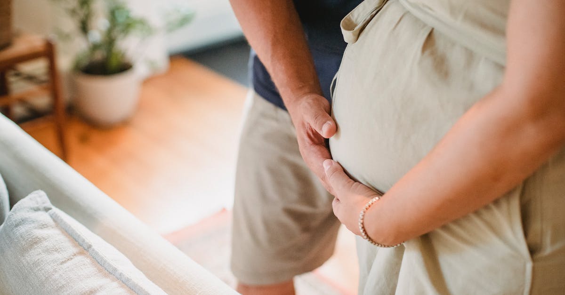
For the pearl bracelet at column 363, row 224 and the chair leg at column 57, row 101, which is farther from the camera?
The chair leg
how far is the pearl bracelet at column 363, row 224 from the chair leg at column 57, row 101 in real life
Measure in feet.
5ft
